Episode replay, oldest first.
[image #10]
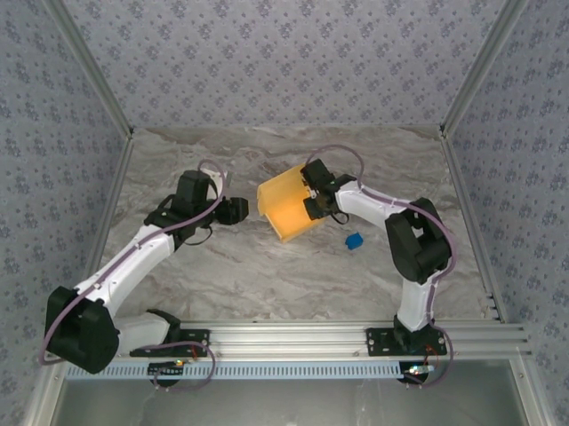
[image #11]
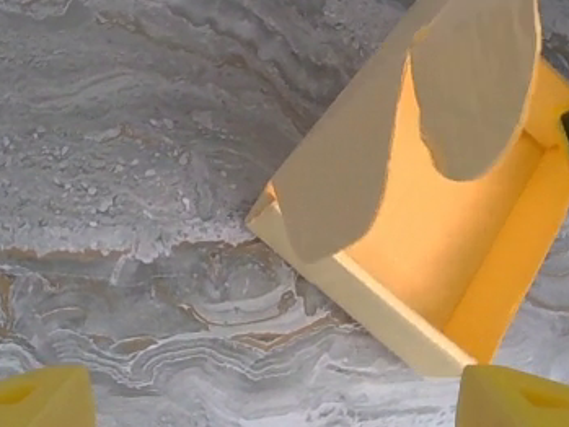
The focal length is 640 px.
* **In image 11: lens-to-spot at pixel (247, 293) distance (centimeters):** 27
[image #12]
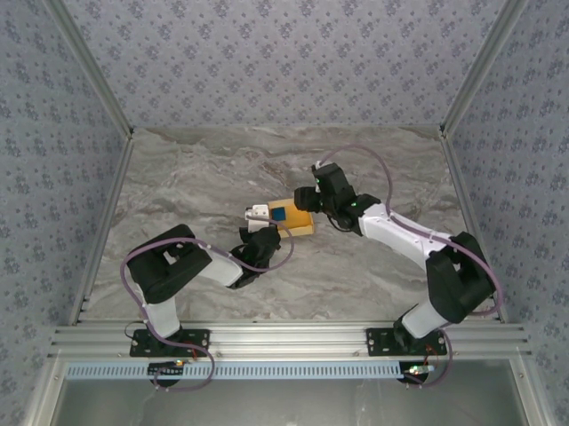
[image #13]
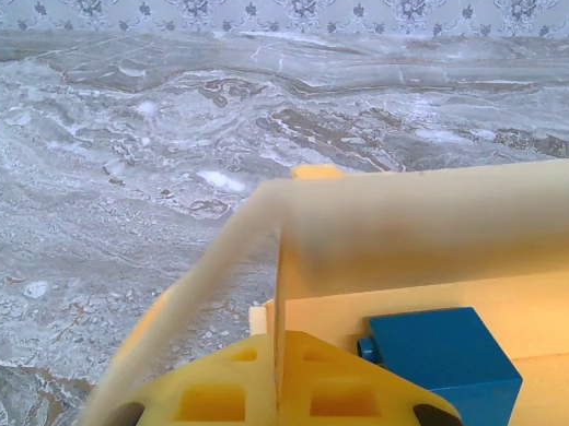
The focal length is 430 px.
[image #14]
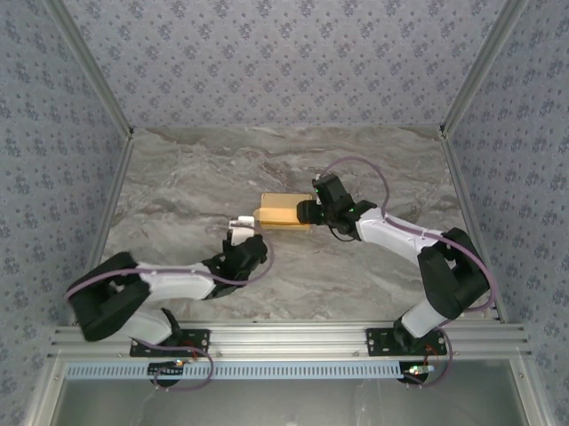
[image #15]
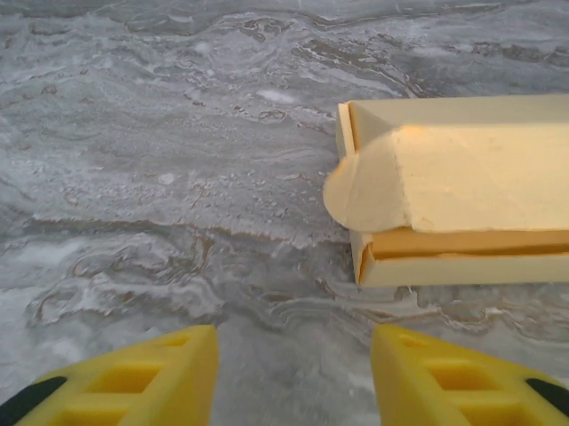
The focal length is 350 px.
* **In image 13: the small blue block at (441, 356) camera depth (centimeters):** 13
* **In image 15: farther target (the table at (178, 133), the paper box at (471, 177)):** table
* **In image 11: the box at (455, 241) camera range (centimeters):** 31
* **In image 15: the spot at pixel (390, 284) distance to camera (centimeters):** 17
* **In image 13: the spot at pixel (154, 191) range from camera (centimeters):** 25
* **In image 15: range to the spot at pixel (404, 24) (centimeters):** 35
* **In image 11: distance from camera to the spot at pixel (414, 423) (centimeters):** 28
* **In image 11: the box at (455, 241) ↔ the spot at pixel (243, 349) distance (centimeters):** 12
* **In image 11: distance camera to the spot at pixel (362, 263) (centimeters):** 29
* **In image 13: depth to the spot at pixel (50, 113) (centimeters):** 32
